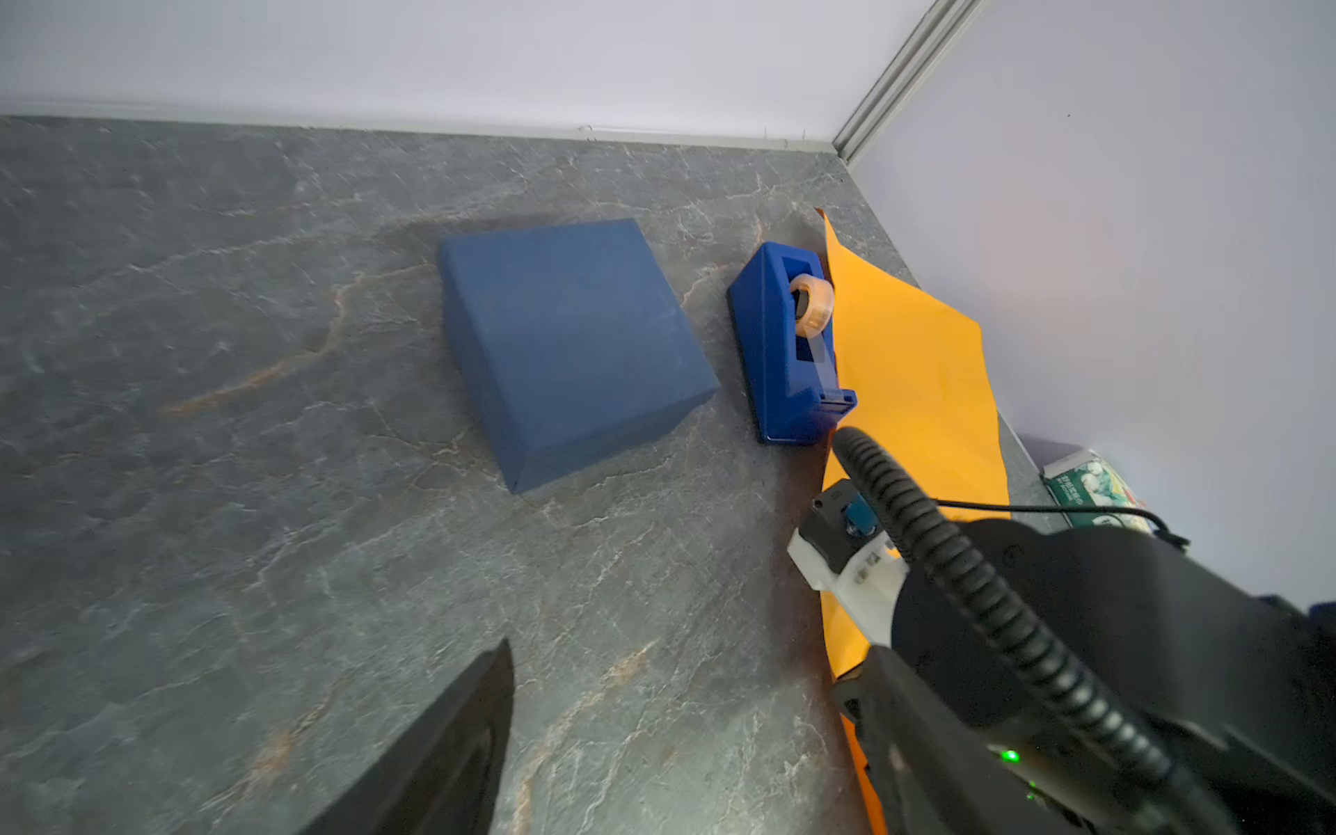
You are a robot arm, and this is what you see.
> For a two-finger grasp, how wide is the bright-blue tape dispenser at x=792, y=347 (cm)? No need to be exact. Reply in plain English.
The physical width of the bright-blue tape dispenser at x=792, y=347 comes out to 8 centimeters.
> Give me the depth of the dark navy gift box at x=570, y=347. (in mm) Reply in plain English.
The dark navy gift box at x=570, y=347 has a depth from the camera of 269 millimeters.
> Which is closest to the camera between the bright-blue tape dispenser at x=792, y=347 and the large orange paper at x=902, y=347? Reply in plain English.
Between the bright-blue tape dispenser at x=792, y=347 and the large orange paper at x=902, y=347, the one closer to the camera is the bright-blue tape dispenser.
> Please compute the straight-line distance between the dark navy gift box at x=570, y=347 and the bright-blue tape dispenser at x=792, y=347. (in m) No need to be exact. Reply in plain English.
The dark navy gift box at x=570, y=347 and the bright-blue tape dispenser at x=792, y=347 sit about 0.19 meters from each other.
